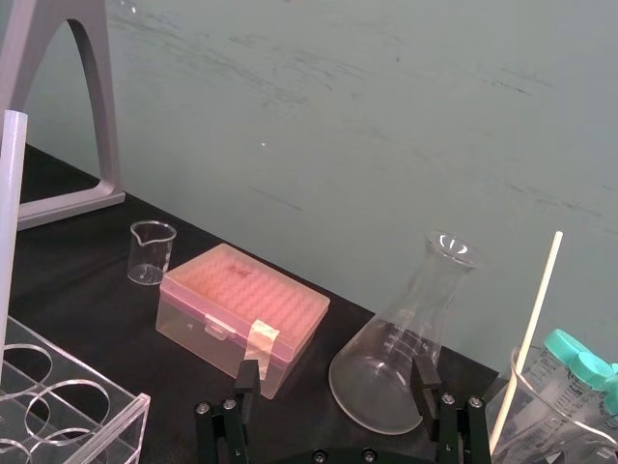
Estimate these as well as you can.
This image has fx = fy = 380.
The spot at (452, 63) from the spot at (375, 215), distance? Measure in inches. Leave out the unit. 10.4
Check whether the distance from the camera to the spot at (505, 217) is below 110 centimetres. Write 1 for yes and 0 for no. 1
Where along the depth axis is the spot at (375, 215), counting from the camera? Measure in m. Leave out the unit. 0.669
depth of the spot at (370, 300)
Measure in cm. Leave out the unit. 72.7
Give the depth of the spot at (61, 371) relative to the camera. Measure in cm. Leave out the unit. 17.9
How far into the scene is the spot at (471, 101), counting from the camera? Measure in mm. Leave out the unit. 567
